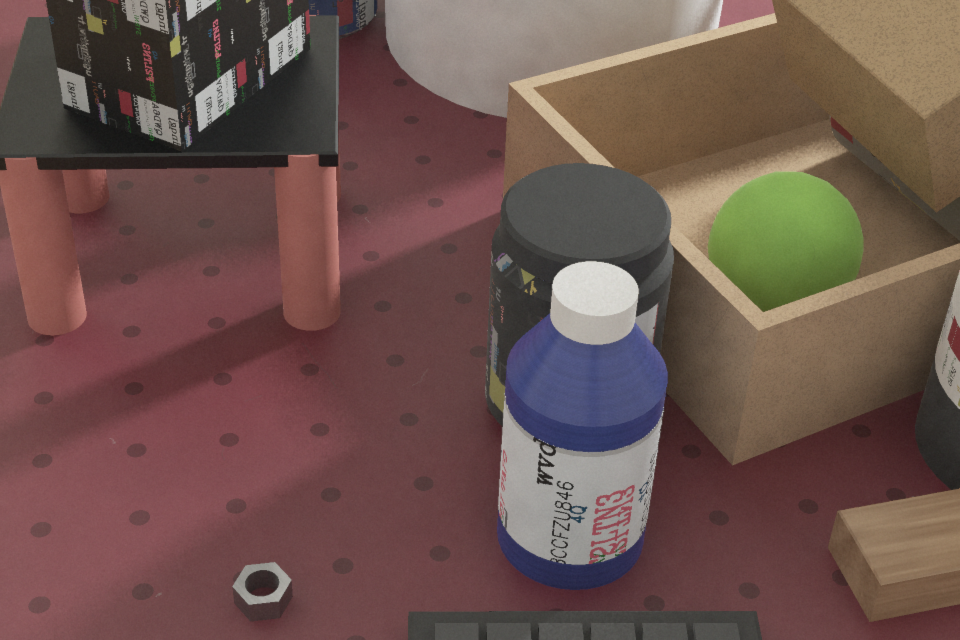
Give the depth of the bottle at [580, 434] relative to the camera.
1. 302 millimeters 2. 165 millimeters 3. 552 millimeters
3.

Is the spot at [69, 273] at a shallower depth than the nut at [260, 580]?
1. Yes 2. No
2.

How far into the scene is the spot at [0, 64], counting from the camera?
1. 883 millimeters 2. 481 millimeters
1.

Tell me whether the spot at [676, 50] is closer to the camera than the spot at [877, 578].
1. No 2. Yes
1.

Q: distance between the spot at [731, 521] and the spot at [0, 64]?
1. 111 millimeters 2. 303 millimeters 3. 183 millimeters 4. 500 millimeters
4.

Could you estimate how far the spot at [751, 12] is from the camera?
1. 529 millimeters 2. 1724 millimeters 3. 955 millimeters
3.

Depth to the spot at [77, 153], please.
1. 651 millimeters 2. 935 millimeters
1.

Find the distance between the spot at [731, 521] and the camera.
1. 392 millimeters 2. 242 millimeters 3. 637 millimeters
3.

